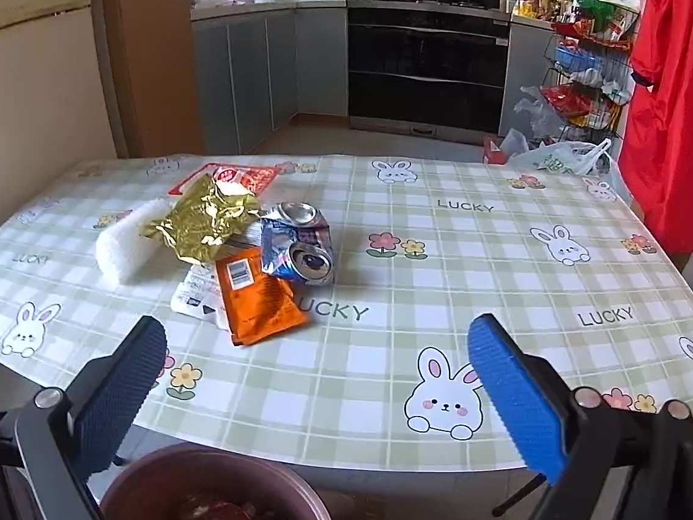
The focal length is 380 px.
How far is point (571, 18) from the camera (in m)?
1.147
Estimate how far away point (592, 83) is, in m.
1.126
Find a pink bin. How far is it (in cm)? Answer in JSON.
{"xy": [134, 489], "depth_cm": 30.8}
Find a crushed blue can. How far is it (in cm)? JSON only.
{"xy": [299, 245], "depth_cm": 41.2}
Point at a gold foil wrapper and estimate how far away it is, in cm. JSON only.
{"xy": [204, 220], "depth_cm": 45.6}
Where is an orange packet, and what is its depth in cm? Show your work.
Position in the image: (256, 297)
Edges: (222, 307), (287, 281)
Size in pixels = sqrt((287 - 222)**2 + (307 - 281)**2) = 70 px
True size ~ 7.6 cm
Distance = focal length * true size / size in pixels = 380 * 7.6 / 70 = 41.3 cm
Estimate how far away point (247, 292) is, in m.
0.393
